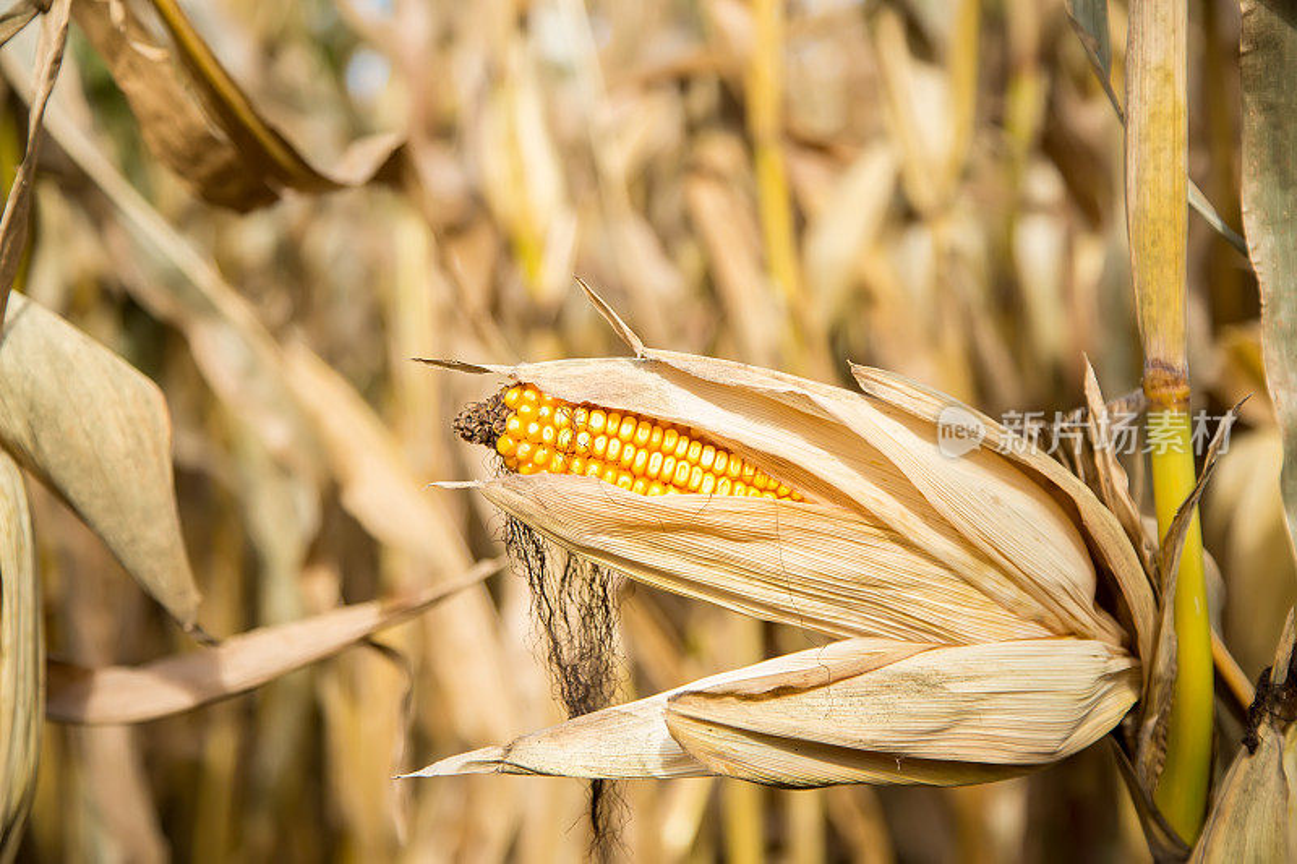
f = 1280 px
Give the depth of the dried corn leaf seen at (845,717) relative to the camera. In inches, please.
14.8

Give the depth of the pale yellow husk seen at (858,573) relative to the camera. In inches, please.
15.3

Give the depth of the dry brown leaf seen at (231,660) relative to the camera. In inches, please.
20.0

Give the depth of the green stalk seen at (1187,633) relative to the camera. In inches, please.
14.9

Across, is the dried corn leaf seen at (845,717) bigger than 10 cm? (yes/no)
no

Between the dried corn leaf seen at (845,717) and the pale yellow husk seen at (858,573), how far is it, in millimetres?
43

